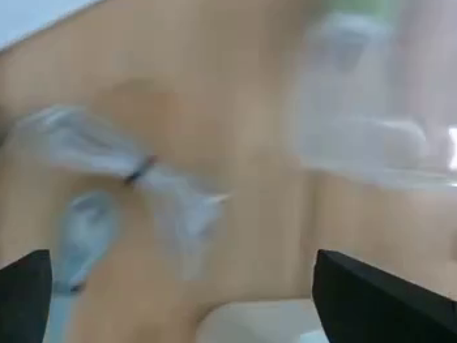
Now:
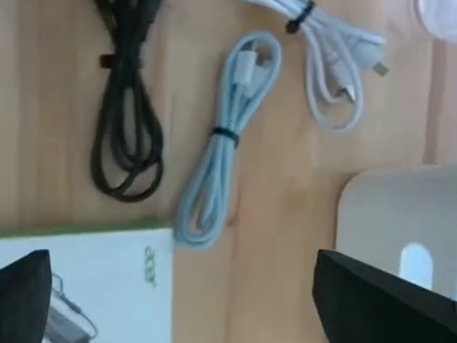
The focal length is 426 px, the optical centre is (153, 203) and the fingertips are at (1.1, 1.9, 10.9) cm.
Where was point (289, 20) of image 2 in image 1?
[123, 177]
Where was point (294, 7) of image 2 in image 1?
[127, 167]
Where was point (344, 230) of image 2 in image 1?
out of view
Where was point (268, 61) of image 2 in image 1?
[103, 217]
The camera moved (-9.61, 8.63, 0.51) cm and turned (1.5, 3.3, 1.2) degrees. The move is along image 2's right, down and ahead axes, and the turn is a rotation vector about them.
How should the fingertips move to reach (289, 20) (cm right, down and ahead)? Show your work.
Same point in image 1: (123, 177)
Lens distortion: small
Without the rotation = (123, 177) rotated by (-1.5, -3.3, -1.2) degrees = (98, 189)
Disparity in x = 98 - 289 = -191 px
Pixels from centre = 98 - 153 = -55 px
Depth = (focal length * move right - pixels from centre * move ahead) / disparity = (426 * (-9.61) - (-55) * 0.51) / (-191) = (-4093.86 - (-28.05)) / (-191) = -4065.81 / (-191) = 21.3 cm
Right of the camera = (x - centre x) * depth / focal length = (289 - 153) * 21.3 / 426 = 6.8 cm
Down from the camera = (y - centre y) * depth / focal length = (20 - 203) * 21.3 / 426 = -9.2 cm
From the fingertips = (right, down, depth) - fingertips = (6.8, -9.2, 21.3) - (1.1, 1.9, 10.9) = (5.7, -11.1, 10.4) cm
Between the fingers? no
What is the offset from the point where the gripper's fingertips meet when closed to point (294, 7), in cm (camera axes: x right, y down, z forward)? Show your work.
Same point in image 1: (127, 167)
Lens distortion: small
Without the rotation = (127, 167) rotated by (-1.5, -3.3, -1.2) degrees = (102, 179)
Disparity in x = 102 - 294 = -192 px
Pixels from centre = 102 - 153 = -51 px
Depth = (focal length * move right - pixels from centre * move ahead) / disparity = (426 * (-9.61) - (-51) * 0.51) / (-192) = (-4093.86 - (-26.01)) / (-192) = -4067.85 / (-192) = 21.2 cm
Right of the camera = (x - centre x) * depth / focal length = (294 - 153) * 21.2 / 426 = 7.0 cm
Down from the camera = (y - centre y) * depth / focal length = (7 - 203) * 21.2 / 426 = -9.8 cm
From the fingertips = (right, down, depth) - fingertips = (7.0, -9.8, 21.2) - (1.1, 1.9, 10.9) = (5.9, -11.7, 10.3) cm
Between the fingers? no
